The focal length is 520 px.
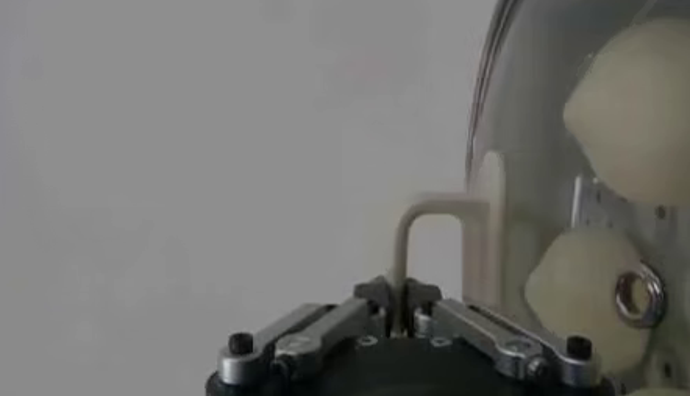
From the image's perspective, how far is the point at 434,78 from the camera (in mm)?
562

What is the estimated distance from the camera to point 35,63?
562 mm

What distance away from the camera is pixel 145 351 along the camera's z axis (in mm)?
578

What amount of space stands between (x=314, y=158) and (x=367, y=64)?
0.118 m

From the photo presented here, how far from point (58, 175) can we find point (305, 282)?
292 millimetres

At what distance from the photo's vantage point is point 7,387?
1.915 feet

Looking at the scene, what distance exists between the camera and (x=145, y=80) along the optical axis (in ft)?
1.834

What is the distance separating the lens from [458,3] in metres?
0.562

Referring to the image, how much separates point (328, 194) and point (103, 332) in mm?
289

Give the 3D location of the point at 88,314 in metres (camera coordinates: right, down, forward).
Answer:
(-0.280, 0.126, 0.579)

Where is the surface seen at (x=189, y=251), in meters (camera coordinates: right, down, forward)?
(-0.167, 0.057, 0.565)

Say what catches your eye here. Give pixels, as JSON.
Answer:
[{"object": "baozi", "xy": [656, 109]}, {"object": "round glass lid", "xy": [522, 81]}]

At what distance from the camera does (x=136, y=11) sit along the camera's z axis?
55.5 centimetres

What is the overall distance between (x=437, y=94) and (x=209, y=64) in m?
0.251

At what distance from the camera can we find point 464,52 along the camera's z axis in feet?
1.849
